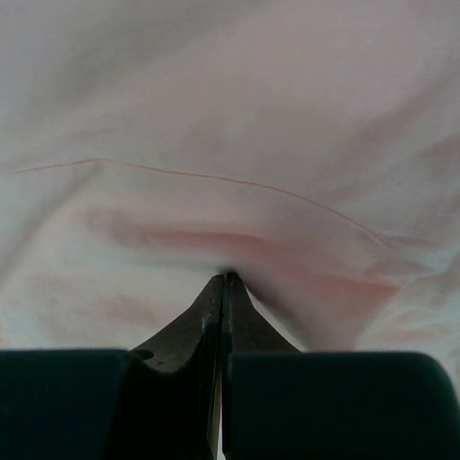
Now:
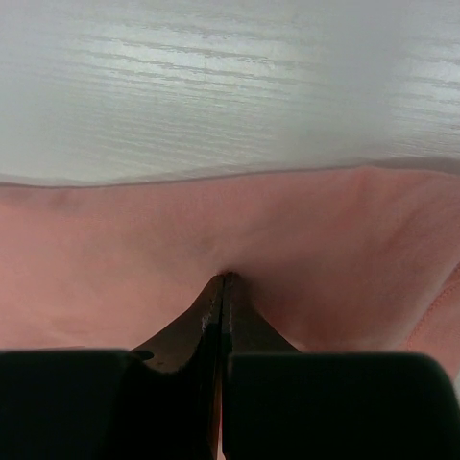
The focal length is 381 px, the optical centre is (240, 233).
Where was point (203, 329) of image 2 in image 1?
on the gripper
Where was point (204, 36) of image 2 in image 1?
out of view
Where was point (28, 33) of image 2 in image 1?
out of view
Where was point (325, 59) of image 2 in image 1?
out of view
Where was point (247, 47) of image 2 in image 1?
out of view
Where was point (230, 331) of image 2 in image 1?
on the gripper
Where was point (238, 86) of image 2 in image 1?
out of view
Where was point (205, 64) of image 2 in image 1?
out of view
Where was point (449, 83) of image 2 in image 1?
out of view
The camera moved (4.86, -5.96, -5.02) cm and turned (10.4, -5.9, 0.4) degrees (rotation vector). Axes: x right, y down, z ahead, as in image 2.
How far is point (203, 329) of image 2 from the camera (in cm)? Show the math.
Same point in image 1: it moves with the camera, so can't triangulate
Depth by eye ≈ 9.1 cm
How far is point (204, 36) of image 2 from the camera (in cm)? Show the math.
Same point in image 1: out of view, so can't triangulate
Depth by eye ≈ 11.8 cm
